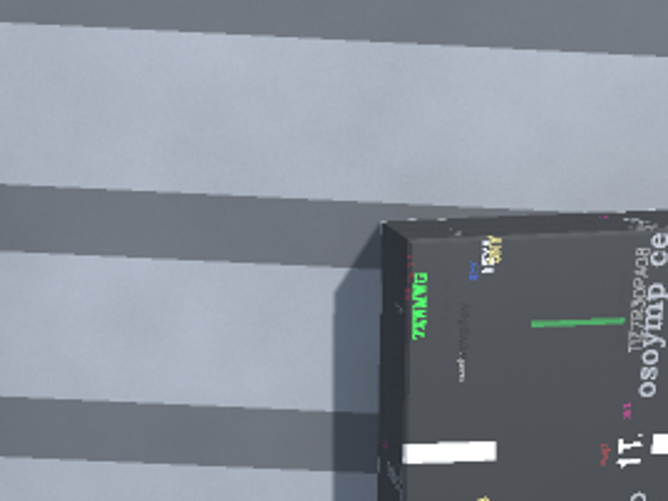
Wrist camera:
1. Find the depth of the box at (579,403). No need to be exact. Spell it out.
eight inches
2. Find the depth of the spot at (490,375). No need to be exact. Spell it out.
eight inches
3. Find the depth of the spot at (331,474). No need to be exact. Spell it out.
nine inches
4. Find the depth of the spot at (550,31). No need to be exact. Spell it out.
nine inches
